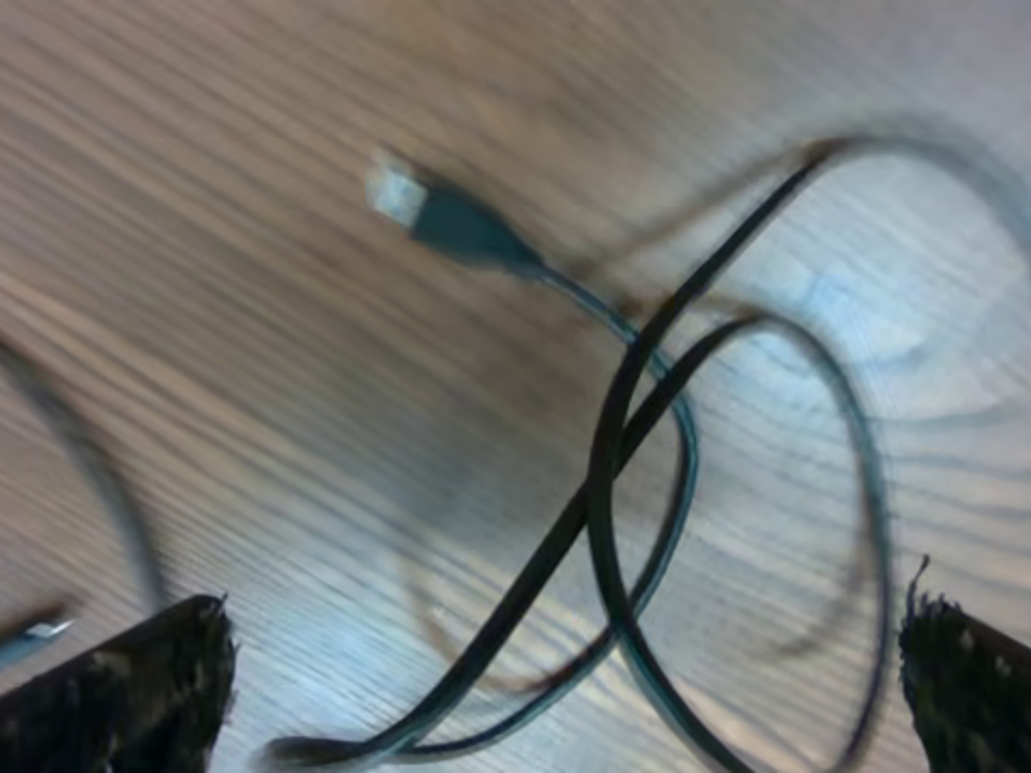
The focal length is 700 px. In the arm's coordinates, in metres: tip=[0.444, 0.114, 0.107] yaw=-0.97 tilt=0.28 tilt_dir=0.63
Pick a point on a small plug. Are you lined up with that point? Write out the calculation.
Small plug: at (454, 224)
Spot straight below the gripper: (574, 438)
Offset right in the image: about -0.033 m
Offset up in the image: about 0.061 m
Image right, in the arm's axes = (cos(yaw), sin(yaw)) = (cos(-0.97), sin(-0.97)) = (0.565, -0.825)
Image up, in the arm's axes = (-sin(yaw), cos(yaw)) = (0.825, 0.565)
Move = offset right * image right + offset up * image up = -0.033 * (0.565, -0.825) + 0.061 * (0.825, 0.565) = (0.032, 0.062) m
Goal = tip + move = (0.444, 0.114) + (0.032, 0.062) = (0.476, 0.176) m
Distance to move = sqrt(0.032^2 + 0.062^2) = 0.070 m
Lined up (within 0.02 m)? 0.070 >= 0.02, so no
